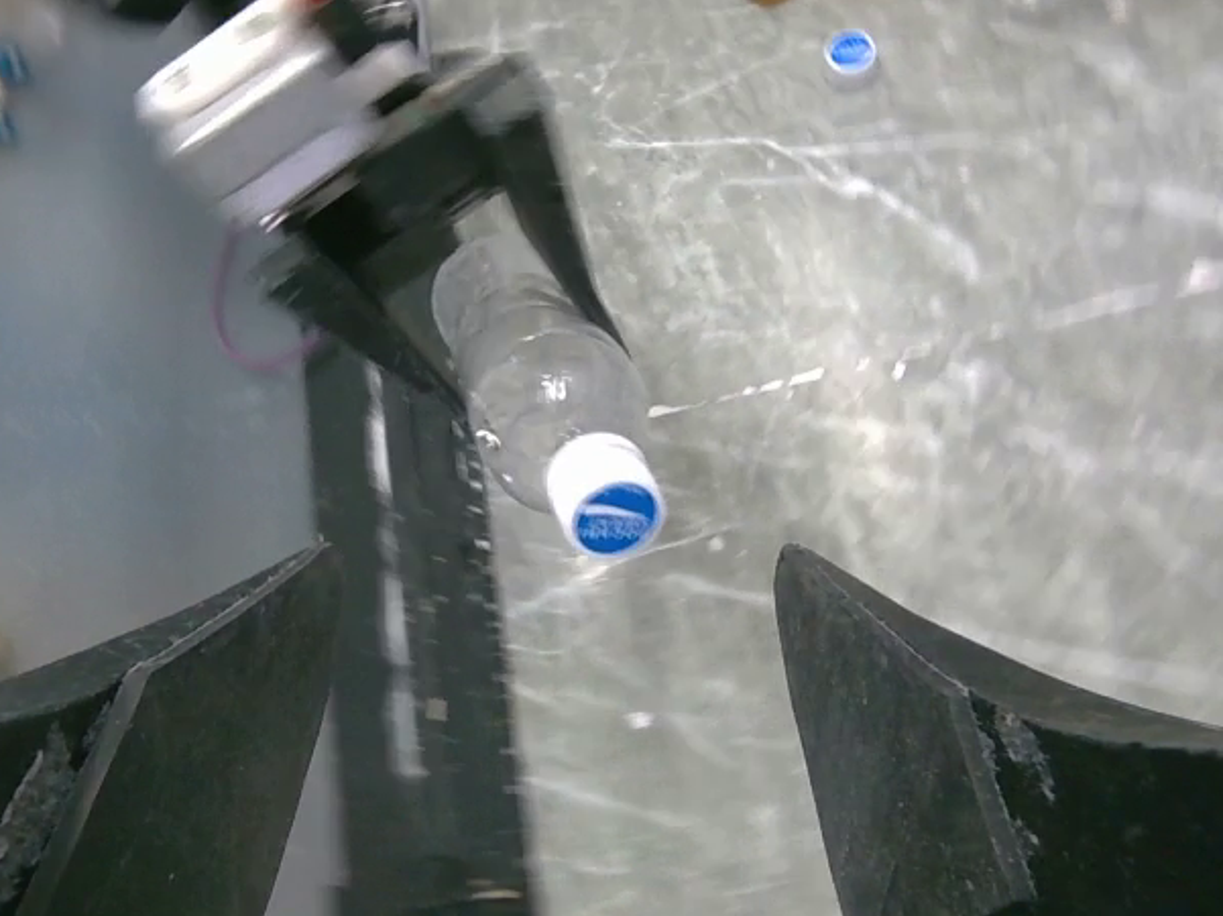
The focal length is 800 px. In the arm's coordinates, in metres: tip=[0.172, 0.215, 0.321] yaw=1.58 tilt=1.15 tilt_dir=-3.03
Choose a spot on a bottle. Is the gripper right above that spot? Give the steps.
Bottle: at (552, 385)
Spot straight below the gripper: (716, 641)
Offset right in the picture ≈ -0.028 m
Offset up in the picture ≈ 0.070 m
Picture right, in the arm's axes = (cos(yaw), sin(yaw)) = (cos(1.58), sin(1.58)) = (-0.009, 1.000)
Picture up, in the arm's axes = (-sin(yaw), cos(yaw)) = (-1.000, -0.009)
Move = offset right × picture right + offset up × picture up = -0.028 × (-0.009, 1.000) + 0.070 × (-1.000, -0.009) = (-0.070, -0.029) m
New position = tip + move = (0.172, 0.215) + (-0.070, -0.029) = (0.102, 0.186) m
Length of the move = √((-0.070)² + (-0.029)²) = 0.076 m
Lined up (within 0.02 m)? 0.076 ≥ 0.02, so no
